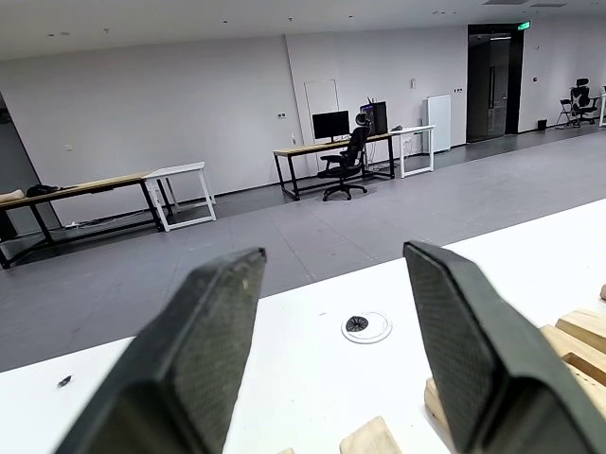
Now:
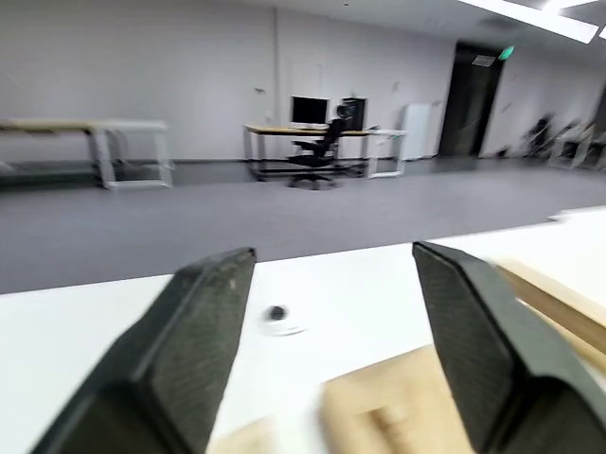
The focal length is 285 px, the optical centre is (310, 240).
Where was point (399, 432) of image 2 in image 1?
hidden
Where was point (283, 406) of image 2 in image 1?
[391, 406]
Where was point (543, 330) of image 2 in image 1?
on the gripper
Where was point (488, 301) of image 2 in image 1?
on the gripper
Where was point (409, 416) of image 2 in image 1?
hidden
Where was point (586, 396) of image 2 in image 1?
on the gripper
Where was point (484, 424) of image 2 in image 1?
on the gripper
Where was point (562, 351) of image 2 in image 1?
on the gripper
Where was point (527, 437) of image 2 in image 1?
on the gripper
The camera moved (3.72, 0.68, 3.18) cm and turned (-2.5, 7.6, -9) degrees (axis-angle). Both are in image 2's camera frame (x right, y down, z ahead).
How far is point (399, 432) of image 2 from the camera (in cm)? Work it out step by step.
In image 1: hidden, so can't triangulate
Estimated depth ≈ 21.2 cm
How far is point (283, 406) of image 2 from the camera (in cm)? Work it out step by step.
In image 1: (391, 406)
Lens distortion: small
Without the rotation = (391, 406) rotated by (2.5, -7.6, 9) degrees = (326, 394)
Parallax in x = 326 − 283 = 43 px
Pixels from centre = 326 − 310 = 16 px
Depth = (focal length × move right − pixels from centre × move ahead) / parallax = (285 × 3.72 − 16 × 3.18) / 43 = (1060.2 − 50.88) / 43 = 1009.32 / 43 = 23.5 cm
